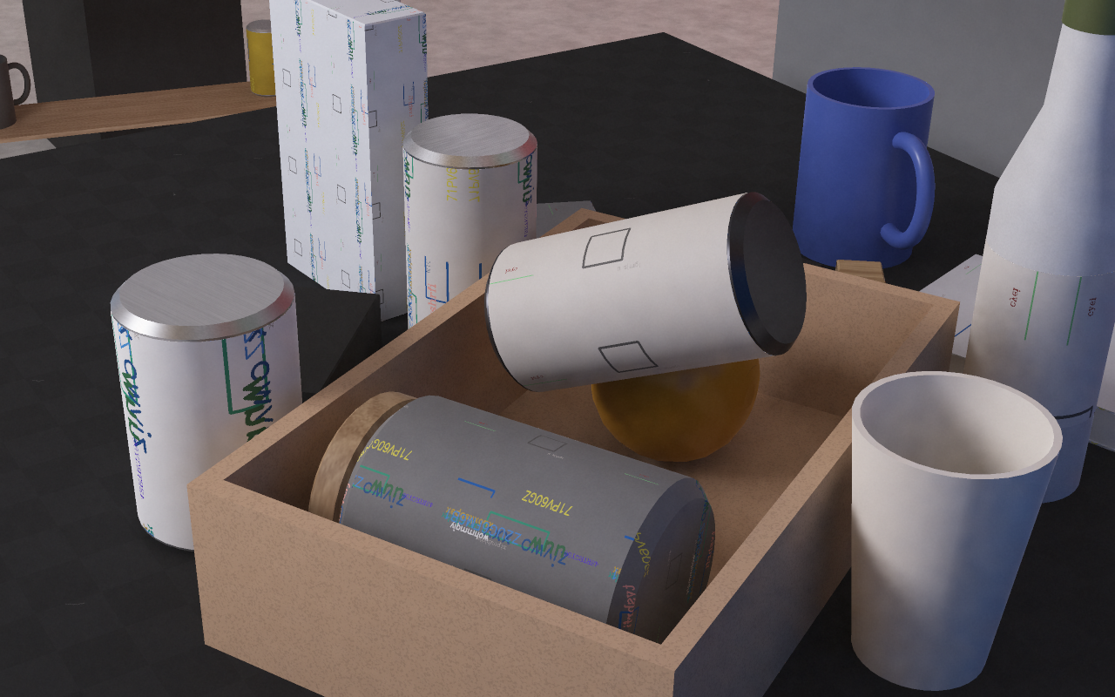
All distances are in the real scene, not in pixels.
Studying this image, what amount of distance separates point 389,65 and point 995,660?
408 mm

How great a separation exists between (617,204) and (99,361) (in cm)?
35.0

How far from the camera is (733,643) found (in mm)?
536

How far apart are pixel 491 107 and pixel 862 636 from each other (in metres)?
0.64

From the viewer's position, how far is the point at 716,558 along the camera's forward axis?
65.9 centimetres

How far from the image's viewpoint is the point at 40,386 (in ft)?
2.55

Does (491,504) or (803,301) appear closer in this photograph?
(491,504)

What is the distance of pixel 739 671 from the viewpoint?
550 mm

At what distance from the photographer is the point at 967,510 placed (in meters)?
0.54

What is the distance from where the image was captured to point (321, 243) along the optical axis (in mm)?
866

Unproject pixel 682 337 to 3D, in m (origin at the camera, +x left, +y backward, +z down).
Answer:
(-0.049, -0.611, -0.004)

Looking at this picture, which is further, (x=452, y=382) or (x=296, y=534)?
(x=452, y=382)

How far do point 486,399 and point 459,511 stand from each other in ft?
0.61

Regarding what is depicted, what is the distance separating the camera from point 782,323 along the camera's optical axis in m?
0.61

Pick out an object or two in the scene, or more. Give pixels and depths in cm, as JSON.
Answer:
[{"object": "mug", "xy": [864, 166], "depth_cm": 88.5}, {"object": "box", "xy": [348, 138], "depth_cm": 80.8}]

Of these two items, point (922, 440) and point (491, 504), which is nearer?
point (491, 504)

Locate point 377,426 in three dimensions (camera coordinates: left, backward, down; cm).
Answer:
(6.9, -59.5, 3.0)

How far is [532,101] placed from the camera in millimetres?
1159
